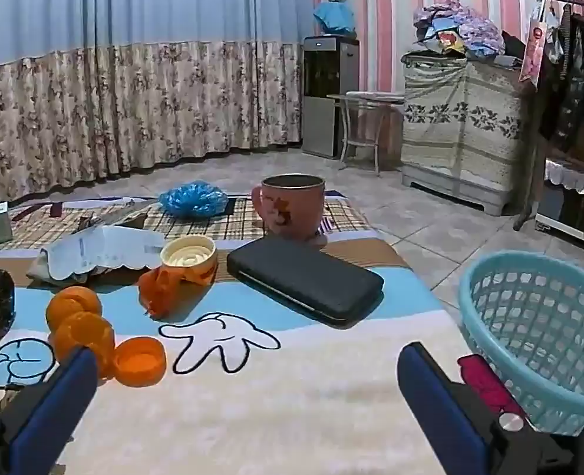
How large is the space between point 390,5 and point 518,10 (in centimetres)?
105.8

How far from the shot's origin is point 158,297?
301mm

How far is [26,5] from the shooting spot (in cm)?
144.9

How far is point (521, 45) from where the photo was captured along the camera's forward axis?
5.549 ft

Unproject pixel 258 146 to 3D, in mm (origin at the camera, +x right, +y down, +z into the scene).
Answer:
(-272, -778, 3033)

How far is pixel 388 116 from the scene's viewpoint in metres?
2.523

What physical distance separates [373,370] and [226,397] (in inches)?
4.31

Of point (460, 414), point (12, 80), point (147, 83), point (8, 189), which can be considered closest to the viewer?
point (460, 414)

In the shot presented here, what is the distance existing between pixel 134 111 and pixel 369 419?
8.379 feet

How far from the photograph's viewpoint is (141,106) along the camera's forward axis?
7.491ft

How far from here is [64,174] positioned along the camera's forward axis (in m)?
2.058

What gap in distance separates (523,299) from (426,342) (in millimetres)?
216

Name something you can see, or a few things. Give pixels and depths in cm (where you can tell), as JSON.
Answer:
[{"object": "turquoise basket", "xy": [557, 330]}, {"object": "orange cap", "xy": [142, 360], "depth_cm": 23.8}]

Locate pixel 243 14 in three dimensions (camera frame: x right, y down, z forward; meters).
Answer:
(-0.335, -1.787, 2.500)

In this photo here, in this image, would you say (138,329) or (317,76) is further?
(317,76)

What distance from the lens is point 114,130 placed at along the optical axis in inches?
86.66

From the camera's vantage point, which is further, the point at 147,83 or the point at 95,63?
the point at 147,83

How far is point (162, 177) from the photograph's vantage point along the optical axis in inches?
94.61
